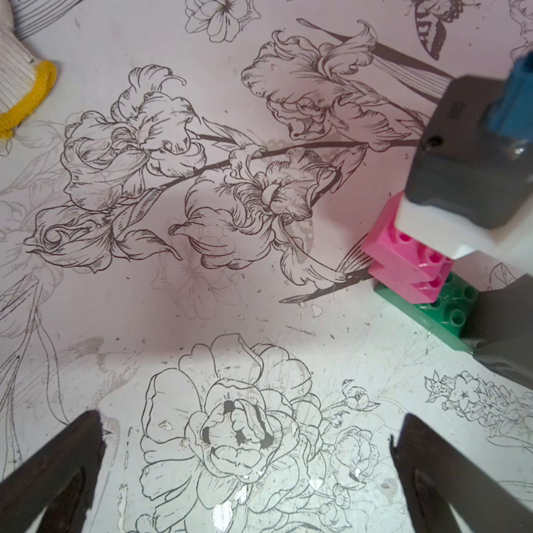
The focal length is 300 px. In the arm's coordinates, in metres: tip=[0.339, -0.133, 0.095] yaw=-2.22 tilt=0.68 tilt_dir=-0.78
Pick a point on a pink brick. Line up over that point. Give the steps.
Pink brick: pixel (396, 250)
Where the gripper would land: (236, 383)
Error right in the image ≈ 0.070 m
Error up in the image ≈ 0.063 m
Image right, in the arm's axes = (cos(yaw), sin(yaw)) = (cos(-2.22), sin(-2.22)) = (-0.605, -0.797)
Image up, in the arm's axes = (-sin(yaw), cos(yaw)) = (0.797, -0.605)
Move = error right × image right + error up × image up = 0.070 × (-0.605, -0.797) + 0.063 × (0.797, -0.605) = (0.008, -0.094) m
Target = tip + move = (0.339, -0.133) + (0.008, -0.094) = (0.347, -0.227) m
Distance to move = √(0.008² + (-0.094)²) = 0.094 m
Lined up already (within 0.02 m)? 0.094 ≥ 0.02, so no
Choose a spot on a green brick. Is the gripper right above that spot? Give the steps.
Green brick: pixel (443, 315)
Where the gripper would land: (236, 383)
Error right in the image ≈ 0.120 m
Error up in the image ≈ 0.037 m
Image right, in the arm's axes = (cos(yaw), sin(yaw)) = (cos(-2.22), sin(-2.22)) = (-0.605, -0.797)
Image up, in the arm's axes = (-sin(yaw), cos(yaw)) = (0.797, -0.605)
Move = error right × image right + error up × image up = 0.120 × (-0.605, -0.797) + 0.037 × (0.797, -0.605) = (-0.043, -0.118) m
Target = tip + move = (0.339, -0.133) + (-0.043, -0.118) = (0.296, -0.251) m
Distance to move = √((-0.043)² + (-0.118)²) = 0.126 m
Lined up (within 0.02 m)? 0.126 ≥ 0.02, so no
